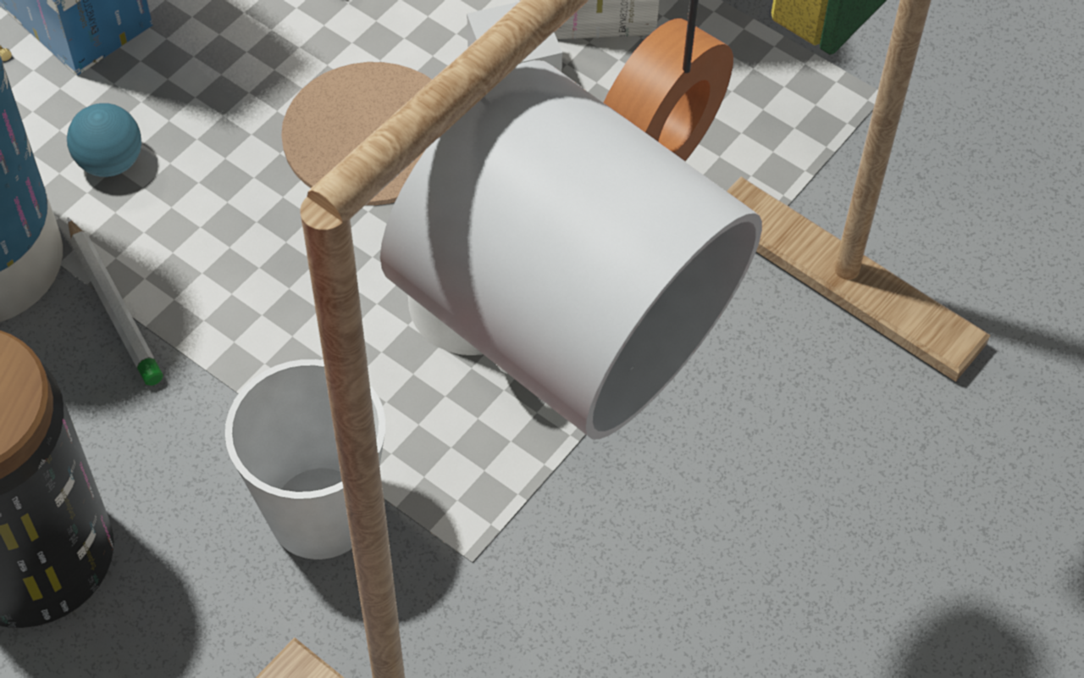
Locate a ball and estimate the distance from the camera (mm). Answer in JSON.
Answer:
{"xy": [104, 139], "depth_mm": 1039}

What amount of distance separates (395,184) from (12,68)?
0.24 m

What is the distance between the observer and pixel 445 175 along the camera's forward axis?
55.2cm

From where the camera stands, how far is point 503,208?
0.55 metres

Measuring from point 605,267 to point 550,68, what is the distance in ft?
0.25

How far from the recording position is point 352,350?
22.58 inches

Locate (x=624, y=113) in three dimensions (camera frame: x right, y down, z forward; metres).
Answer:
(0.029, -0.079, 0.683)

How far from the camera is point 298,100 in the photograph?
109.5cm

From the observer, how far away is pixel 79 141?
40.98 inches

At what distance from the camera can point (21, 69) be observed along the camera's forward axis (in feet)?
3.64

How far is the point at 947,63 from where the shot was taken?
112.2 centimetres

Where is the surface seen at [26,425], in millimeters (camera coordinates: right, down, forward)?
(-215, 36, 814)

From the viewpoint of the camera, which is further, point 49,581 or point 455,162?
point 49,581

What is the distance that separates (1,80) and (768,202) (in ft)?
1.32

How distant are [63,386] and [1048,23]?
0.60 meters

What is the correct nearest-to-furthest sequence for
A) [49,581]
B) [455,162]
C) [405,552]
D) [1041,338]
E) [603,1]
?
1. [455,162]
2. [49,581]
3. [405,552]
4. [1041,338]
5. [603,1]

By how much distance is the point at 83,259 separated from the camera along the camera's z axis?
103.1cm

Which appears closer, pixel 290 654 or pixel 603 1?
pixel 290 654
